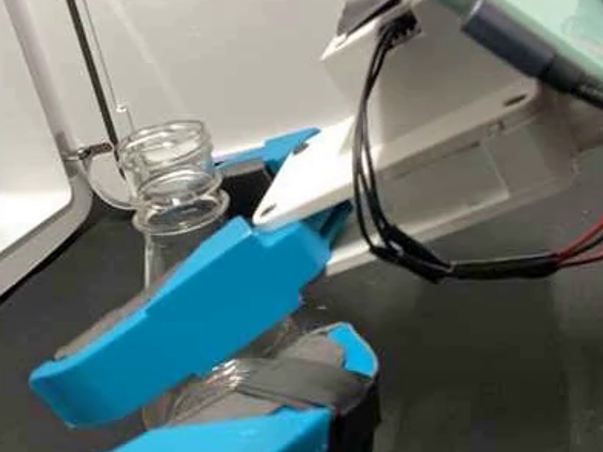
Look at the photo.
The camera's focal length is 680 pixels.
How much farther off is the spot at column 28, row 163 than the spot at column 409, row 392? In millimetres, please. Use a full sentence.
The depth of the spot at column 28, row 163 exceeds that of the spot at column 409, row 392 by 233 mm.
Is it the case that the spot at column 576, row 403 lies farther from the camera than the spot at column 145, row 113? Write 1 for yes and 0 for no.
0
300 mm — is the spot at column 159, row 22 closer than that to the camera? Write 1 for yes and 0 for no.
0
How far would I have to move to get from the spot at column 159, row 22 to the spot at column 409, row 392 in a straight line? In millimetres, please. Use a full sentence.
The distance separating the spot at column 159, row 22 and the spot at column 409, row 392 is roughly 344 mm.
